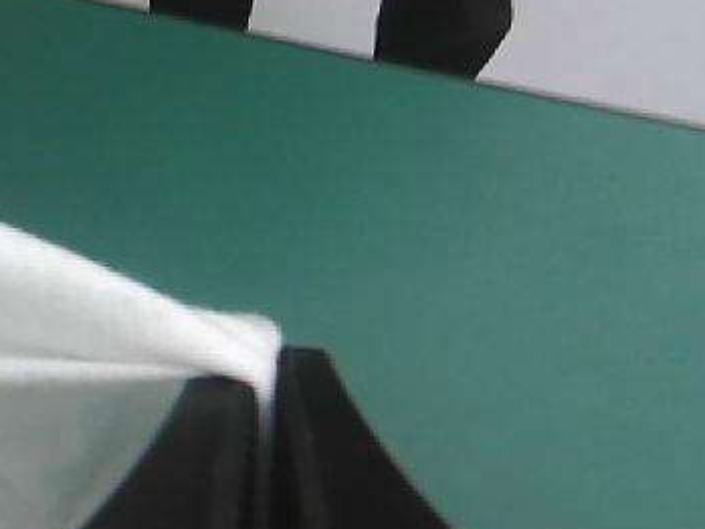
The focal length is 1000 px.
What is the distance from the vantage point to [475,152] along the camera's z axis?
1.220 feet

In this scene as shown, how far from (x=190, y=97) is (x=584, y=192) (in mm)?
148

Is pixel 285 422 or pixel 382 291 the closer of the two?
pixel 285 422

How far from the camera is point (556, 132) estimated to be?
381 mm

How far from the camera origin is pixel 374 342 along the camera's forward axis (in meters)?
0.329

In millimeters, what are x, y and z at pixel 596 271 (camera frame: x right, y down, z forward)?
(83, 2, 353)

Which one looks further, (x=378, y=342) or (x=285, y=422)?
(x=378, y=342)

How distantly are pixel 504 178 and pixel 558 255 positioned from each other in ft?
0.113

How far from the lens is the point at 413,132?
0.373 meters

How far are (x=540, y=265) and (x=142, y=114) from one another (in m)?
0.152

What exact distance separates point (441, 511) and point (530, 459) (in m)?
0.033

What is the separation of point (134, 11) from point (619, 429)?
0.233 m

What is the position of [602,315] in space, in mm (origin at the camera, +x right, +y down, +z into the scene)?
(82, 16, 346)

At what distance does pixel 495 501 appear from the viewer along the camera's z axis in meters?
0.310

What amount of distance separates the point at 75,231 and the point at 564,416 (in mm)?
169

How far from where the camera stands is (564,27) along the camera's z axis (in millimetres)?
1248

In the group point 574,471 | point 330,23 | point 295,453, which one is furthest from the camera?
point 330,23

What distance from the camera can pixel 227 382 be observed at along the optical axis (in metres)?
0.108

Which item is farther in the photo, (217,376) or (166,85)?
(166,85)

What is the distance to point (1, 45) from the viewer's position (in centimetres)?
36.9

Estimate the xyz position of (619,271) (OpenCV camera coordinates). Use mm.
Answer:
(90, 2, 355)

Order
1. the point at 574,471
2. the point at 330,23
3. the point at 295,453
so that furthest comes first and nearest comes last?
the point at 330,23 → the point at 574,471 → the point at 295,453

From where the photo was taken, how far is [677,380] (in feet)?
1.106
